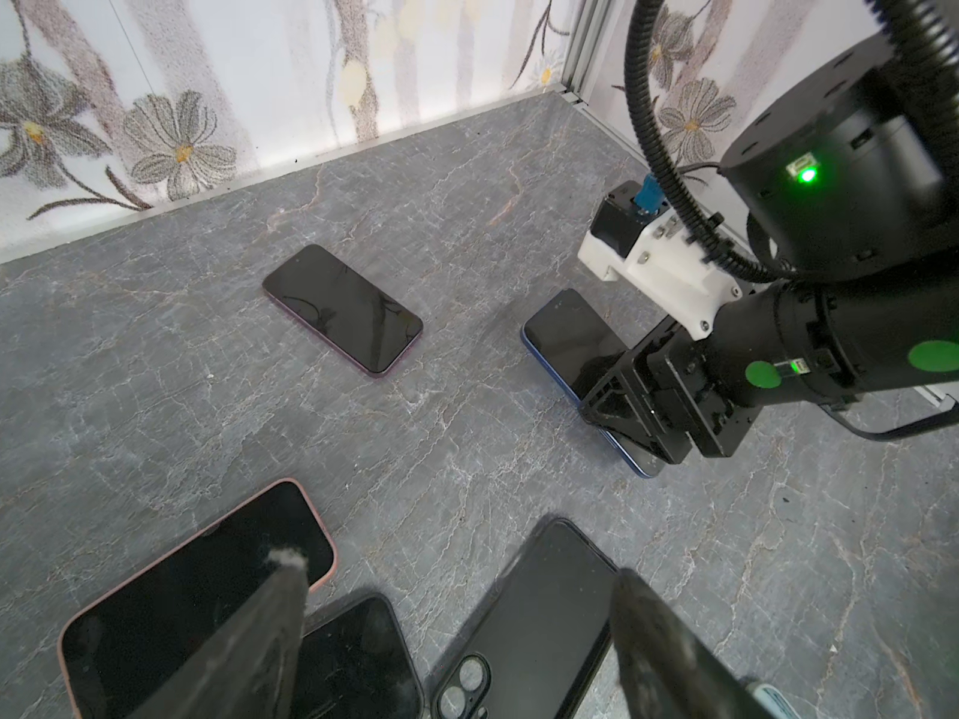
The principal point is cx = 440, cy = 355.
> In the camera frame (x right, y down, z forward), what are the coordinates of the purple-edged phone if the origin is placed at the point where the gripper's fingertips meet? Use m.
-0.118, -0.103, 0.282
